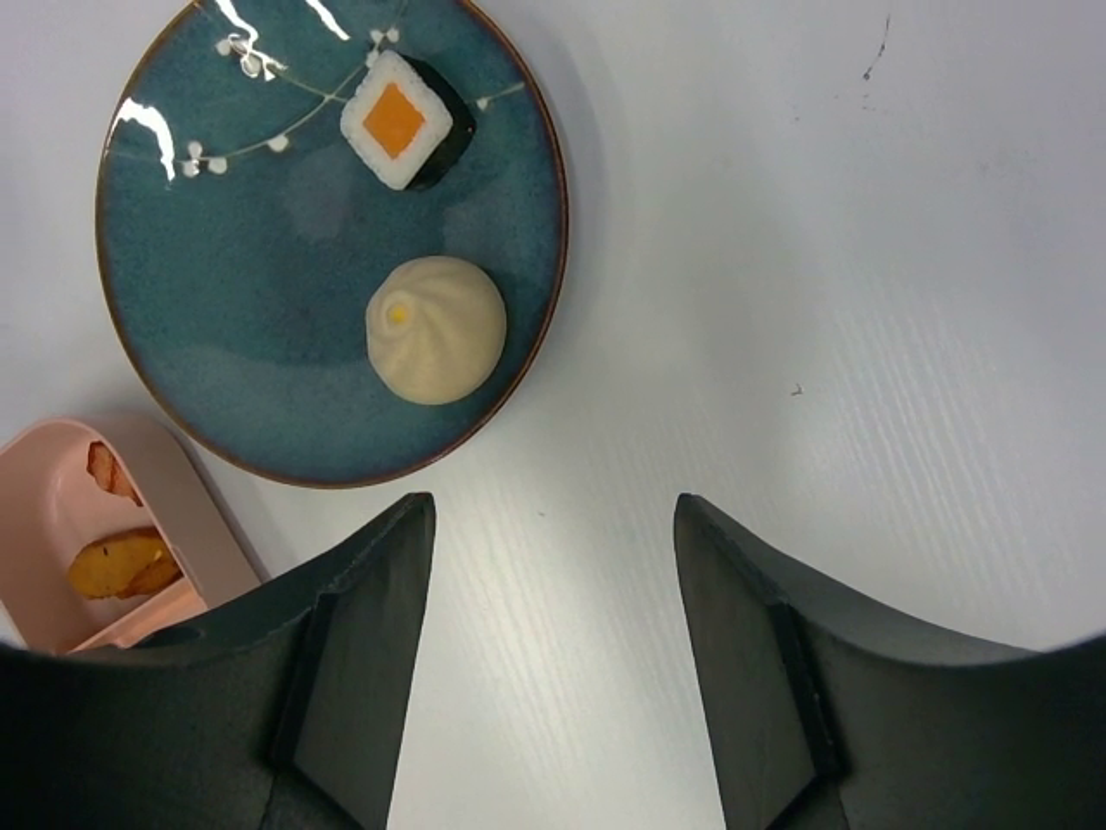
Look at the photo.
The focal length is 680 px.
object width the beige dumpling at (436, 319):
5 cm
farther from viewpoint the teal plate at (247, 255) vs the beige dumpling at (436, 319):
the teal plate
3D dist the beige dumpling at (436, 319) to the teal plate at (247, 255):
12 cm
